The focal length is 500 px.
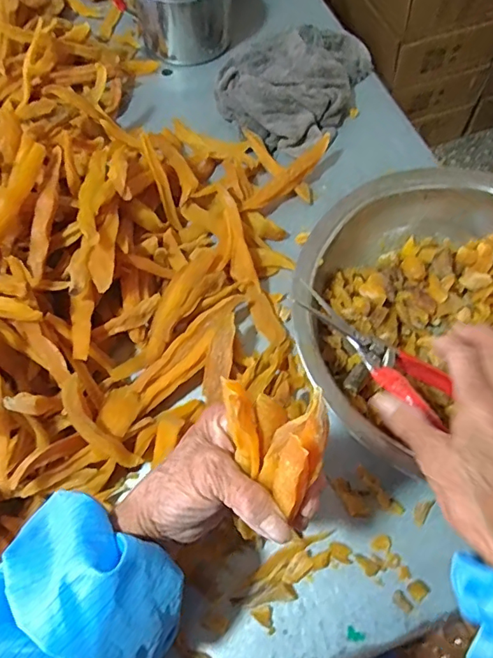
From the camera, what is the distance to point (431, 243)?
50.5cm

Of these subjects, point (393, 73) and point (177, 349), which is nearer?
point (177, 349)

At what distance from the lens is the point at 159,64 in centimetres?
68.6

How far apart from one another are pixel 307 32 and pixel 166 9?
7.47 inches

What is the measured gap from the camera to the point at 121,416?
42.9cm

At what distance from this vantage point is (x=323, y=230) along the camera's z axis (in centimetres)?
44.4

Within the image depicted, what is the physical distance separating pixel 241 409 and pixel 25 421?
0.227 meters

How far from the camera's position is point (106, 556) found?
0.284 metres

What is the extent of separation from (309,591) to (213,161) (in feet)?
1.502

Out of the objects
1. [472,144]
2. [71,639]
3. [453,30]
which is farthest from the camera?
[472,144]

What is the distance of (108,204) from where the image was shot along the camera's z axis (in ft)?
1.552

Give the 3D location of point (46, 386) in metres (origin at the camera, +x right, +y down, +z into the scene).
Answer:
(-0.175, 0.050, 0.436)

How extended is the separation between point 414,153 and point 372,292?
25.8 cm

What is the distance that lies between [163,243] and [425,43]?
1.076 meters

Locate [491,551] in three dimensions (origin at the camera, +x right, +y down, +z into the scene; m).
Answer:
(0.126, 0.115, 0.256)

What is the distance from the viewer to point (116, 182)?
48.0cm

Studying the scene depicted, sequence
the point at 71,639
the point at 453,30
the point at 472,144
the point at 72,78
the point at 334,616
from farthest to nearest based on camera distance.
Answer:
the point at 472,144, the point at 453,30, the point at 72,78, the point at 334,616, the point at 71,639

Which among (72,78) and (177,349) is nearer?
(177,349)

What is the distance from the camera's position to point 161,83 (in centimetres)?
68.0

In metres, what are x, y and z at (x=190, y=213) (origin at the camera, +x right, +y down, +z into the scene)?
(-0.062, -0.126, 0.544)

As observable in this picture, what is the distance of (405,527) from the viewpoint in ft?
1.345

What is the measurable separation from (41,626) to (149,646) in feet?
0.222

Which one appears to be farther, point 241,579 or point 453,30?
point 453,30
